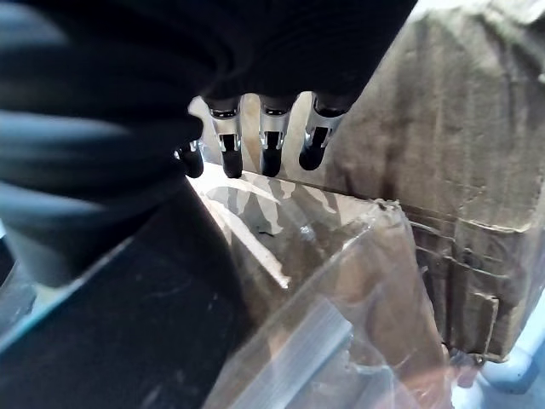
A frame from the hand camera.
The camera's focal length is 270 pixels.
more distant of the spot at <229, 262> / the spot at <114, 278> = spot at <229, 262>
the spot at <107, 221> distance to camera (centimeters) = 5
farther from camera (the spot at <537, 129> vs the spot at <183, 371>) = spot at <537, 129>
